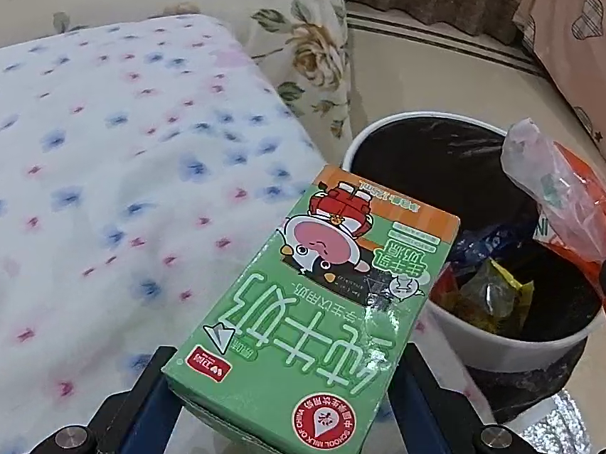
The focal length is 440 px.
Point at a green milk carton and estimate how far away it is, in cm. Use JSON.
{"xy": [289, 363], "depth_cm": 9.7}
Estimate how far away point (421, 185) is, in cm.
35.5
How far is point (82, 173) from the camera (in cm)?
20.3
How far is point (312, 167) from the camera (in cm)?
22.3
